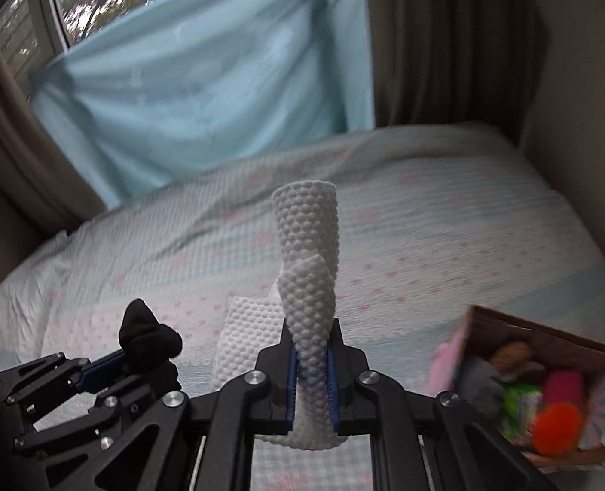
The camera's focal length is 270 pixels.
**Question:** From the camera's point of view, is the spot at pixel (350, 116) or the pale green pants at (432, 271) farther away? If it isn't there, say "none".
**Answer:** none

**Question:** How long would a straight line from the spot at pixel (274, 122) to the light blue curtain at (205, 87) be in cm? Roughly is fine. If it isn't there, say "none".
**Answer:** 28

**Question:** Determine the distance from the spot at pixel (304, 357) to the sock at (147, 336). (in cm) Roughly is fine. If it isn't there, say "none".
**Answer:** 8

